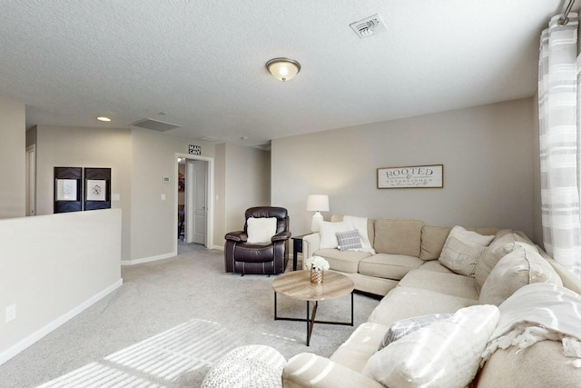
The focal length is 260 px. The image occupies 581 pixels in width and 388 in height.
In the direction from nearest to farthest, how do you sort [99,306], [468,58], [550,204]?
1. [550,204]
2. [468,58]
3. [99,306]

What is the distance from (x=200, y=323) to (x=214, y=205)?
12.4ft

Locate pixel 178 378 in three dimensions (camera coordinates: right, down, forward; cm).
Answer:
(-76, 124, 176)

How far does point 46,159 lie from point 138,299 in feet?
11.0

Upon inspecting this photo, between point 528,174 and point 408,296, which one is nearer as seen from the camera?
point 408,296

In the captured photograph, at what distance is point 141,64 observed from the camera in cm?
240

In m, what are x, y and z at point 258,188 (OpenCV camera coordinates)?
(-0.83, -0.14, 6.73)

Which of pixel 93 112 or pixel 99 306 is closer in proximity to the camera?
pixel 99 306

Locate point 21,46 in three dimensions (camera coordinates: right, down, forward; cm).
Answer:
(-217, -119, 211)

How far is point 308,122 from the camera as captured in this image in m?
4.28

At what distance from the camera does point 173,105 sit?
349 cm

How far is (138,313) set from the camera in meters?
2.75

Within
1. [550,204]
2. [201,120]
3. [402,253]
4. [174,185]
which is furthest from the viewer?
[174,185]

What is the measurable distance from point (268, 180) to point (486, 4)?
18.7 ft

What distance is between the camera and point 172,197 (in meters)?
5.34

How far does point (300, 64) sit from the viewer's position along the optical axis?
7.81 feet

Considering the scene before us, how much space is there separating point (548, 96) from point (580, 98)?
20 centimetres

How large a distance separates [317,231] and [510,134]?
2.84m

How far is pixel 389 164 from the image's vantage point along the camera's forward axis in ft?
13.6

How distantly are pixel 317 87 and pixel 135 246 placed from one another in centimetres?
421

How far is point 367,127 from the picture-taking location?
4.35 meters

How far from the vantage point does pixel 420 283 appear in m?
2.39

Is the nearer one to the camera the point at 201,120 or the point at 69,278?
the point at 69,278
